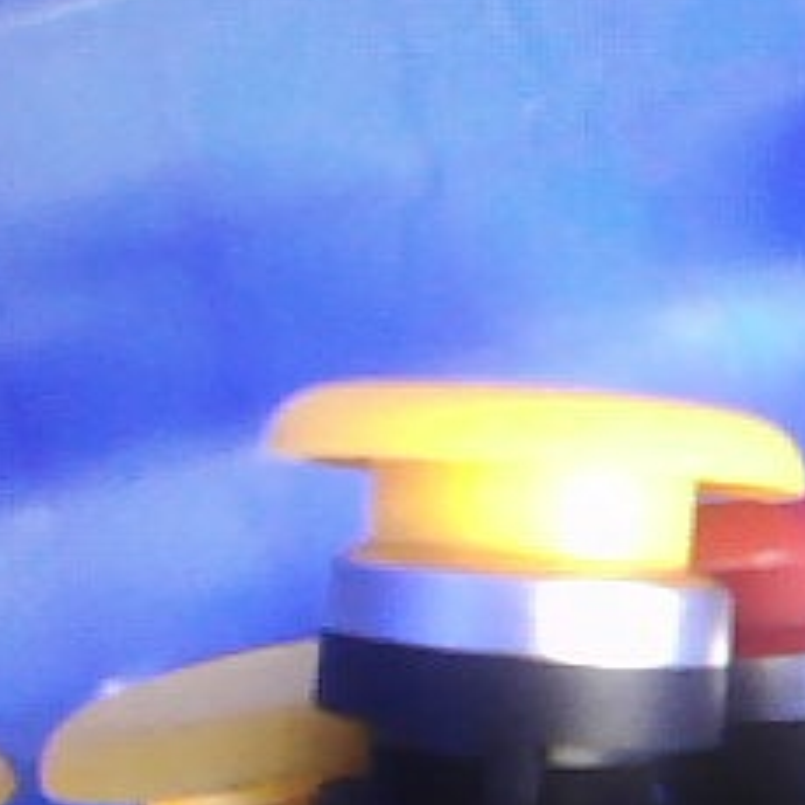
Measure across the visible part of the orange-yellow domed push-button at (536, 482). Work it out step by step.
Physical size ≈ 1.2 cm
Edge pixels: (531, 571), (543, 389)
Size in pixels = sqrt((543 - 531)^2 + (571 - 389)^2) = 182 px
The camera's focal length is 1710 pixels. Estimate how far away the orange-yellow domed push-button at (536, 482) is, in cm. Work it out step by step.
Depth = focal length * physical size / size in pixels = 1710 * 1.2 / 182 = 11.3 cm
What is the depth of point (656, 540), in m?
0.116
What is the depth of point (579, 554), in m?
0.113
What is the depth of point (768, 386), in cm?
16.6
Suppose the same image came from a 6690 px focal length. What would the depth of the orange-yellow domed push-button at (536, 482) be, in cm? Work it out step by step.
Depth = focal length * physical size / size in pixels = 6690 * 1.2 / 182 = 44.1 cm
